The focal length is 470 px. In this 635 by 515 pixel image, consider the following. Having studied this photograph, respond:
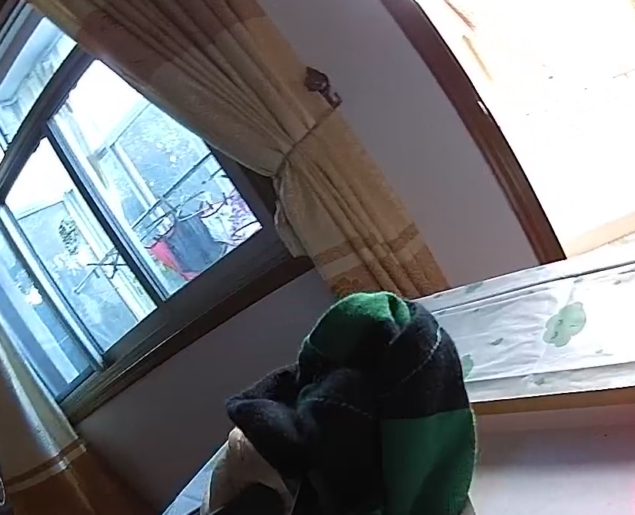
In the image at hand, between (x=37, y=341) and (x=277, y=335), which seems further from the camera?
(x=37, y=341)

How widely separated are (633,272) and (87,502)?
6.511ft

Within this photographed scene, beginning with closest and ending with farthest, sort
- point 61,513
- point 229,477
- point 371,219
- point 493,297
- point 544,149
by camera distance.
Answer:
point 229,477 < point 493,297 < point 371,219 < point 61,513 < point 544,149

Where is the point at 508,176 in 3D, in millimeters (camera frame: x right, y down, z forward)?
(428, -204, 1022)

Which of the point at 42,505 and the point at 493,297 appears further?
the point at 42,505

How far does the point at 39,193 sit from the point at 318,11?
4.104 feet

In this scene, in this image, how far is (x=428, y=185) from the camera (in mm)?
1092

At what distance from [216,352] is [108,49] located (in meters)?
0.95

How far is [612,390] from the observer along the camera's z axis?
0.756 ft

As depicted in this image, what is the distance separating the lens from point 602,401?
236 mm

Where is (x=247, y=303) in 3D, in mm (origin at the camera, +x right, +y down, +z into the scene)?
(-194, 124, 1309)

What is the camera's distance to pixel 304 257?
3.933 feet

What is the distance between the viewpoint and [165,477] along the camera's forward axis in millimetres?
1718

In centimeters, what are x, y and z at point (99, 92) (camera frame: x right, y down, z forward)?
(-71.5, -57.9, 138.5)

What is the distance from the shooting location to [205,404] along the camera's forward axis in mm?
1490

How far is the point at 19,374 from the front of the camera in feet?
5.30

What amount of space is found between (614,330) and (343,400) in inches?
12.93

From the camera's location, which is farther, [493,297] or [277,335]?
[277,335]

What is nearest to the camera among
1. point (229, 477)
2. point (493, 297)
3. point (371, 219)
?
point (229, 477)

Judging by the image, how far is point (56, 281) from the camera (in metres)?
1.75

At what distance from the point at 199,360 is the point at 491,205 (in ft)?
3.19

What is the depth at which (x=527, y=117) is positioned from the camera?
6.975 ft

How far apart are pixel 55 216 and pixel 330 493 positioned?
1.86m
